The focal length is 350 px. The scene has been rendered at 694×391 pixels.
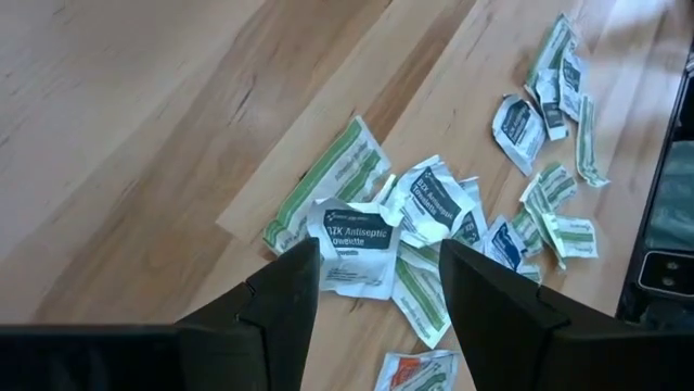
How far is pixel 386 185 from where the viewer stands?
188 mm

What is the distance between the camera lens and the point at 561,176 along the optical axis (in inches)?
11.07

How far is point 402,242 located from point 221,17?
0.135 meters

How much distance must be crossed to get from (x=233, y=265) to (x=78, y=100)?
81 millimetres

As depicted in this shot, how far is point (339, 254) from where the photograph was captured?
0.165 meters

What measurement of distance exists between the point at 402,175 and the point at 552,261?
165 millimetres

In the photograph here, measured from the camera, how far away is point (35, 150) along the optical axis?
0.371 ft

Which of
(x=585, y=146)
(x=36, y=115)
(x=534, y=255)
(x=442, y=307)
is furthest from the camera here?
(x=585, y=146)

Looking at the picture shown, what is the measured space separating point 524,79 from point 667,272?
250 mm

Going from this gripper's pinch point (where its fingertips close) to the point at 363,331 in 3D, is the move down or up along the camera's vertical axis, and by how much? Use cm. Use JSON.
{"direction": "down", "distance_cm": 4.9}

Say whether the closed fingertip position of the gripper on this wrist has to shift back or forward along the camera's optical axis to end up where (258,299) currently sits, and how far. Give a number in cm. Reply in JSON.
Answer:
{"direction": "back", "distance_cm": 4.2}

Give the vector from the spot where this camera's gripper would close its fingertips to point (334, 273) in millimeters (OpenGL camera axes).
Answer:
(-17, -16, -56)

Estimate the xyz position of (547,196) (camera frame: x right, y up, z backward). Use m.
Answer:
(0.156, 0.002, -0.275)

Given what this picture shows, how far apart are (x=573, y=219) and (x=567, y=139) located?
0.068 m

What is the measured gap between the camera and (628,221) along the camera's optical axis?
361mm

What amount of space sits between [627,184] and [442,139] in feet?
0.905

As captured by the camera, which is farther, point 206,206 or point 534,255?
point 534,255

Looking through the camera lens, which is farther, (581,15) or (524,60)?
(581,15)

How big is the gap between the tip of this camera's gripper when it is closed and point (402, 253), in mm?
82

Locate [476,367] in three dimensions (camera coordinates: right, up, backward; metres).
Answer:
(0.030, -0.040, -0.083)

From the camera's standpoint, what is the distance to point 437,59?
214 millimetres

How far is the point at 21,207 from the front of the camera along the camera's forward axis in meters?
0.111

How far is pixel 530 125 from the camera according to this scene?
0.260 m

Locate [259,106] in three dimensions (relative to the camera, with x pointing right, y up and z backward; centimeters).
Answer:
(-3.9, 4.0, -15.4)

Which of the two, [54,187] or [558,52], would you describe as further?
[558,52]

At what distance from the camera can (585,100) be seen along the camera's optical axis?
1.007 ft

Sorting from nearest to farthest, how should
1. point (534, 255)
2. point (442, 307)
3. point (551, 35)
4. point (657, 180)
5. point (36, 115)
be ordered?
1. point (36, 115)
2. point (442, 307)
3. point (534, 255)
4. point (551, 35)
5. point (657, 180)
